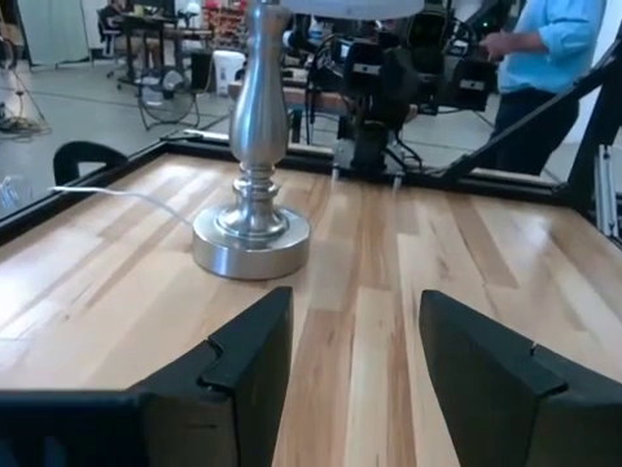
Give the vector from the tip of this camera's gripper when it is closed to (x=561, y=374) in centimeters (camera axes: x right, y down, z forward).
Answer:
(2.4, 0.2, -4.6)

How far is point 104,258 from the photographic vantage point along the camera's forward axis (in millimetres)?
428

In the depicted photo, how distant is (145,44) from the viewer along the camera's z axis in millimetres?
4097

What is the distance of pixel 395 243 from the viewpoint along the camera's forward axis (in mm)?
511

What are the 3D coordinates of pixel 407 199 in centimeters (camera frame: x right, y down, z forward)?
(15.3, -5.4, 65.9)

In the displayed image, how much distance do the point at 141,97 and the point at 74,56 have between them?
1150 millimetres

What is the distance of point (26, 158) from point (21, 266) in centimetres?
318.3

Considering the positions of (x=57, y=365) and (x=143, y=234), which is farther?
(x=143, y=234)

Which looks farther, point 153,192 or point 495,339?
point 153,192

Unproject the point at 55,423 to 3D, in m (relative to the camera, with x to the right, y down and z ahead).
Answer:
(-0.021, 0.016, 0.035)

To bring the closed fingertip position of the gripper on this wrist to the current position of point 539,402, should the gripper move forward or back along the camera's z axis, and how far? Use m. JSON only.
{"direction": "back", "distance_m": 0.051}

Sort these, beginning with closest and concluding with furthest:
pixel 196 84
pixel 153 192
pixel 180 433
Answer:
pixel 180 433
pixel 153 192
pixel 196 84

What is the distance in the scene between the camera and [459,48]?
0.533m

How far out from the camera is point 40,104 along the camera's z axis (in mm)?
3983

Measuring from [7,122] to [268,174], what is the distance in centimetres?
399.9

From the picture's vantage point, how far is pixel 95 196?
1.876ft

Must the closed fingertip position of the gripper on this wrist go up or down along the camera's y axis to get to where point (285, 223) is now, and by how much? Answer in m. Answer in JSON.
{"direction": "up", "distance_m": 0.030}

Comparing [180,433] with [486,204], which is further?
[486,204]

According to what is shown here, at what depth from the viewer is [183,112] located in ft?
12.718

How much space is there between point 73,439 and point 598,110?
78.8cm

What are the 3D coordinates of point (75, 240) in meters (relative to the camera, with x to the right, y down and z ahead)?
(-0.252, 0.008, 0.457)

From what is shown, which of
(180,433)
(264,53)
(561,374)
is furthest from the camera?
(264,53)

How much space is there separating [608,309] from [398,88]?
339mm

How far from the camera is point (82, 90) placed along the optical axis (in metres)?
4.208

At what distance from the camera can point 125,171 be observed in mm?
653

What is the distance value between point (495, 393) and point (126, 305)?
1.150 ft

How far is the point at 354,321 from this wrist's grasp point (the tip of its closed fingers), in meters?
0.264
